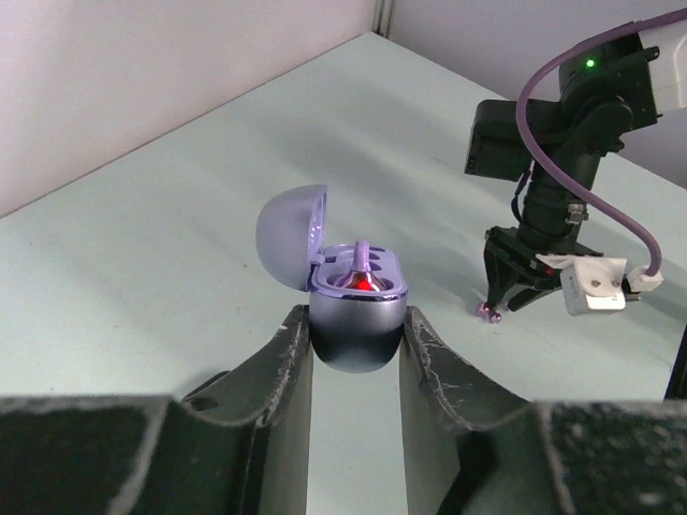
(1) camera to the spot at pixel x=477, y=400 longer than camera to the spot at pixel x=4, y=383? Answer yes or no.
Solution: No
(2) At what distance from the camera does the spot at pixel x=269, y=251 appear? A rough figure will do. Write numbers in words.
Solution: Twelve centimetres
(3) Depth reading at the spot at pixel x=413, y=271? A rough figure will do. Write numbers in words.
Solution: Fifty-six centimetres
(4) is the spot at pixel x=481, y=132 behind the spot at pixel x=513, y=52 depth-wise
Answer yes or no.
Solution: No
